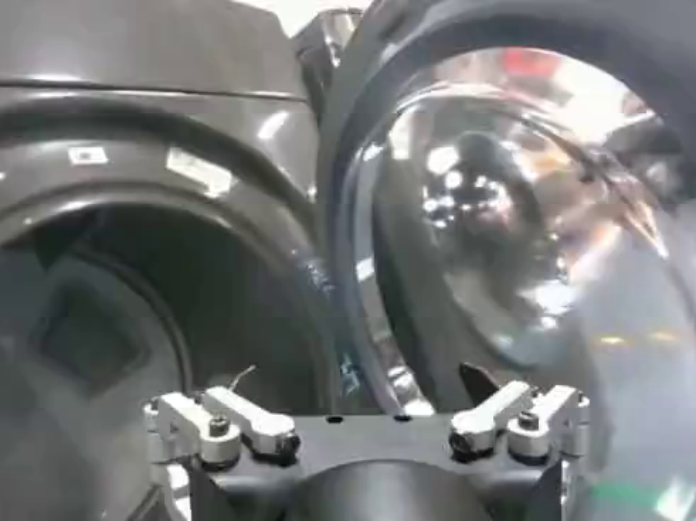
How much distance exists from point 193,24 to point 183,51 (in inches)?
2.05

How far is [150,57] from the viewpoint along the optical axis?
0.519 meters

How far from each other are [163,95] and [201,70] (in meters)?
0.077

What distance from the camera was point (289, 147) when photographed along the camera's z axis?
2.109 feet

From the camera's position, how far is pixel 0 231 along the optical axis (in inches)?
14.16

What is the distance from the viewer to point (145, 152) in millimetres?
457

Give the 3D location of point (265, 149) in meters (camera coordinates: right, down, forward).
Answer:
(-0.107, -0.144, 0.605)

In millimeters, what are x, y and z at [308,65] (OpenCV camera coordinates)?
(-64, -312, 752)

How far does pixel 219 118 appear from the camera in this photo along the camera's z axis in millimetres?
562

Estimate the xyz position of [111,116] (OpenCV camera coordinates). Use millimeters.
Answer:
(-221, -134, 433)

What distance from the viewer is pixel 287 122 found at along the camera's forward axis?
0.652m

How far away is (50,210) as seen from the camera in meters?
0.389

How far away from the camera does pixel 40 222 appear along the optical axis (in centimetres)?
38.3

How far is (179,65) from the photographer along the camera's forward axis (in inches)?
21.44

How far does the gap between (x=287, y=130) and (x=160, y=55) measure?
183mm
